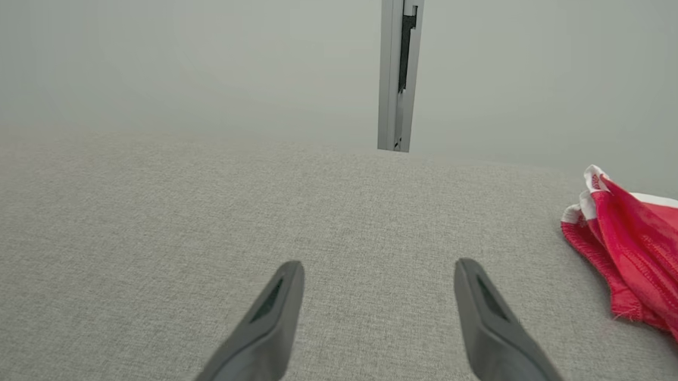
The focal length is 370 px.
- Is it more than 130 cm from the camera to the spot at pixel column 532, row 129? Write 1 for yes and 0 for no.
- 0
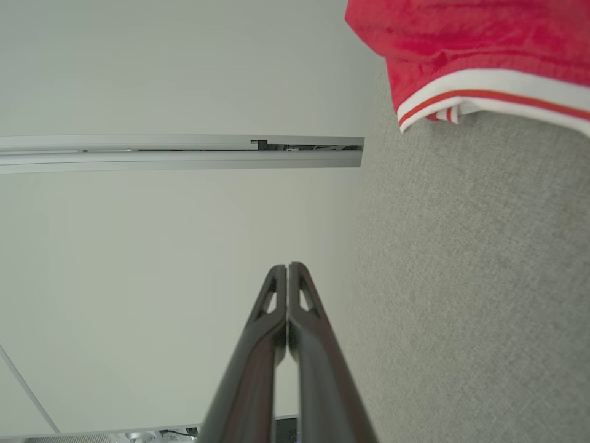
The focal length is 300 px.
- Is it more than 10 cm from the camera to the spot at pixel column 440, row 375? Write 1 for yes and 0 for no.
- 1
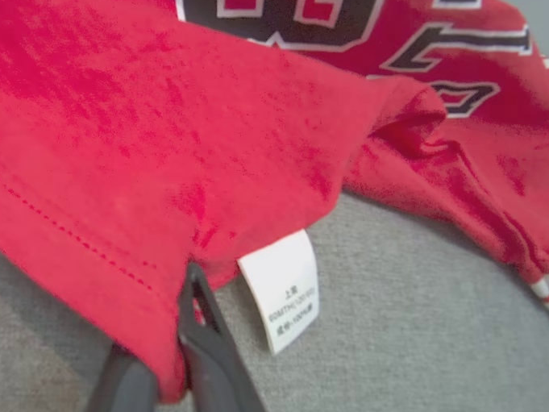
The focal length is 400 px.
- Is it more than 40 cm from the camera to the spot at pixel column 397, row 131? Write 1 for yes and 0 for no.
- 0
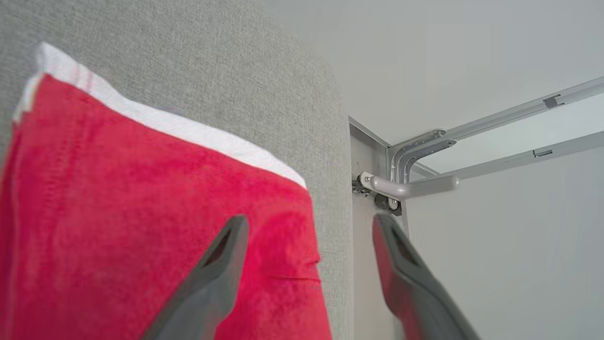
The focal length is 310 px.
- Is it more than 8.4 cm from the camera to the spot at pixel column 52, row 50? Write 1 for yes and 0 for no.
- 1
